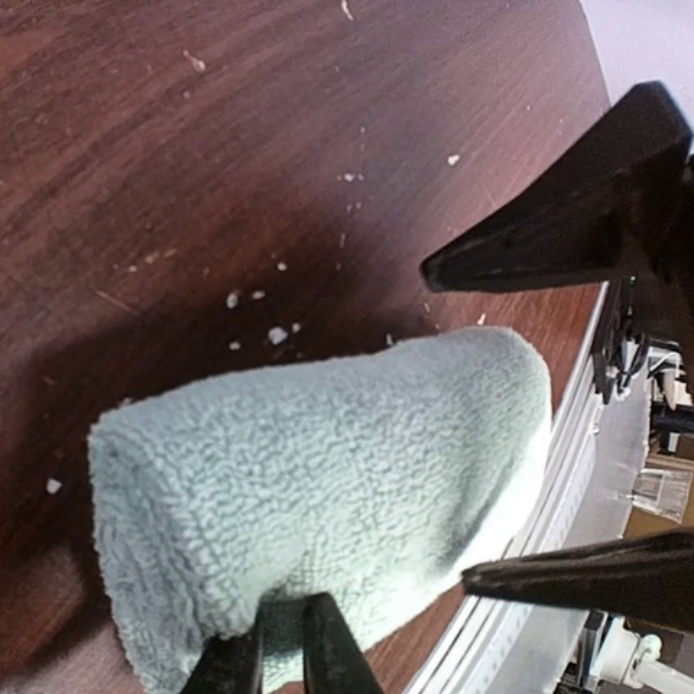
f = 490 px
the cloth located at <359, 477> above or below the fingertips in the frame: above
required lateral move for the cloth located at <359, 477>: right
